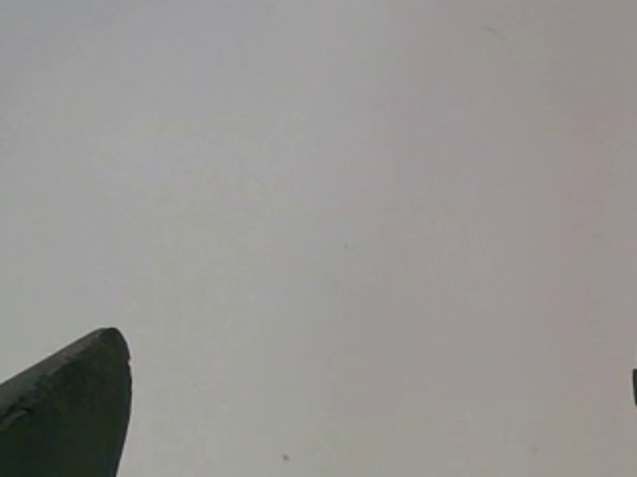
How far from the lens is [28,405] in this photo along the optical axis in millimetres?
111

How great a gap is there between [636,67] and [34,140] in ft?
1.415

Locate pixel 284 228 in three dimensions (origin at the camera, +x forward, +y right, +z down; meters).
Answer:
(0.479, -0.018, -0.005)

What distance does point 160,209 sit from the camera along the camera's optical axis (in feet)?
1.495

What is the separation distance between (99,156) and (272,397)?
15.5 cm

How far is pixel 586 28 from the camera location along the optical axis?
0.612 meters

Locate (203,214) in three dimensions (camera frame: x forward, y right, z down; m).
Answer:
(0.463, -0.061, -0.013)

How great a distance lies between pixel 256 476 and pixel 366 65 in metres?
0.255

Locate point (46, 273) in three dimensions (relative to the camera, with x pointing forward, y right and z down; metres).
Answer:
(0.426, -0.132, 0.018)

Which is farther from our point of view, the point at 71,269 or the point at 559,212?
the point at 559,212

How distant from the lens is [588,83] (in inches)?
23.55

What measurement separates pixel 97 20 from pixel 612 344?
0.373 metres

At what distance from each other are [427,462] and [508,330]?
0.099 m

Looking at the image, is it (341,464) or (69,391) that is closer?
(69,391)

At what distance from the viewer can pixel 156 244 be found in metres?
0.450

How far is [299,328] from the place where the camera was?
0.467 meters

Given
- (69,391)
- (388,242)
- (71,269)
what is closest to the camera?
(69,391)

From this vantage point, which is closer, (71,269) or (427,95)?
(71,269)

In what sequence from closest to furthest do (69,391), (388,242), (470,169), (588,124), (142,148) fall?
1. (69,391)
2. (142,148)
3. (388,242)
4. (470,169)
5. (588,124)

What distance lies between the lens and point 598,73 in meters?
0.604

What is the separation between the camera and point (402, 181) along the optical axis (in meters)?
0.516

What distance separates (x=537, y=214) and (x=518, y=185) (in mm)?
24

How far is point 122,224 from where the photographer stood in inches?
17.56
